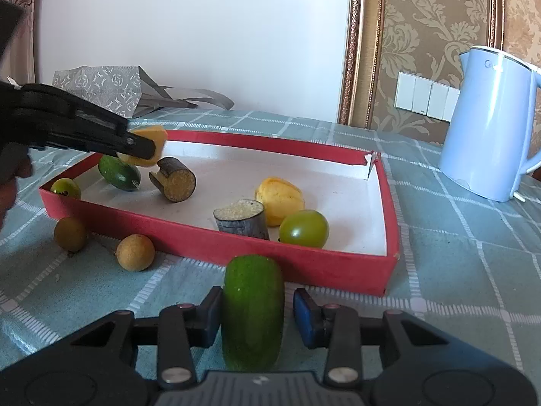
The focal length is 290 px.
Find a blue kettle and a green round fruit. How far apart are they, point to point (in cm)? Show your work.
Blue kettle: at (488, 140), depth ≈ 30.9 cm
Green round fruit: at (305, 228), depth ≈ 18.9 cm
Gap across the image ≈ 33.6 cm
Depth gap = 30.9 − 18.9 = 12.0 cm
Total distance = √(gap across the image² + depth gap²) = √(33.6² + 12.0²) = 35.7 cm
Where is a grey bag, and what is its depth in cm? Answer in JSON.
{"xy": [127, 91], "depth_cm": 51.5}
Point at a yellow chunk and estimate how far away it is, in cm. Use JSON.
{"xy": [279, 196], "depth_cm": 23.5}
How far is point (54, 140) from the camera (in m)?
0.150
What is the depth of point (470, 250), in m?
0.223
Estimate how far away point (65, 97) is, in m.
0.128
